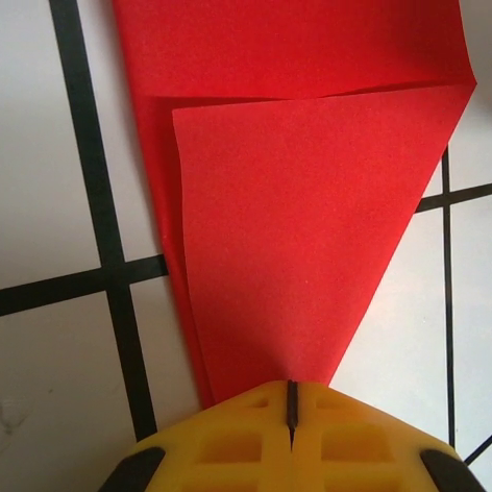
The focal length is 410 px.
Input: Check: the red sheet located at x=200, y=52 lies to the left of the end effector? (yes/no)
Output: Yes.
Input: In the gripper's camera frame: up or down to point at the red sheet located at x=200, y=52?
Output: up
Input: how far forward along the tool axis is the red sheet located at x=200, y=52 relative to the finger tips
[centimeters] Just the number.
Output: 1.4
